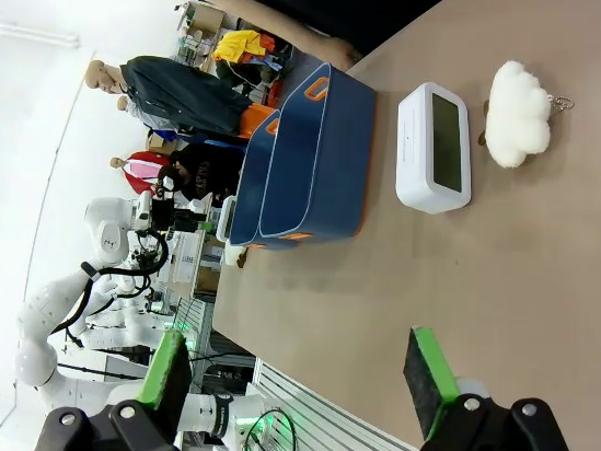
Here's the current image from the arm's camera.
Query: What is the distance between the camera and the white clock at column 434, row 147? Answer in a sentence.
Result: In this image, the depth of the white clock at column 434, row 147 is roughly 384 mm.
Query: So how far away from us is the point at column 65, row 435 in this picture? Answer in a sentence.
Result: Along the camera's viewing axis, the point at column 65, row 435 is 89 mm out.
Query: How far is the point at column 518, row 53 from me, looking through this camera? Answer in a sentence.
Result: The distance from the camera to the point at column 518, row 53 is 359 mm.
